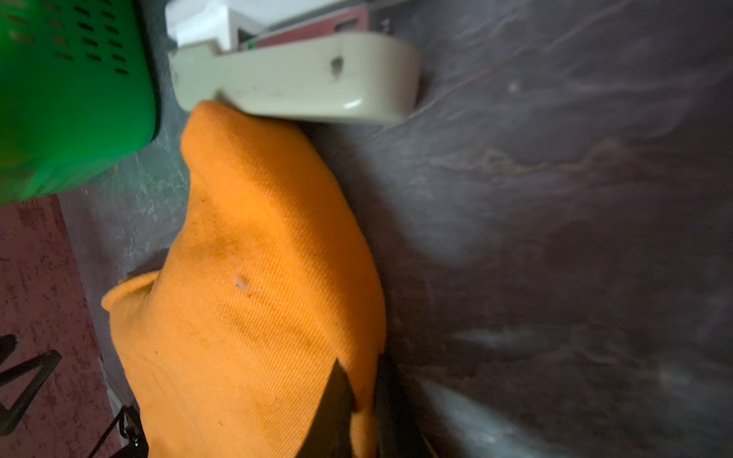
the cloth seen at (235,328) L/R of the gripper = left
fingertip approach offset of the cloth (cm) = 2.2
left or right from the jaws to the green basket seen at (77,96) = left
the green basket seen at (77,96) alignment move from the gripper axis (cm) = left 16.0 and up 8.4
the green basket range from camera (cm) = 14.3
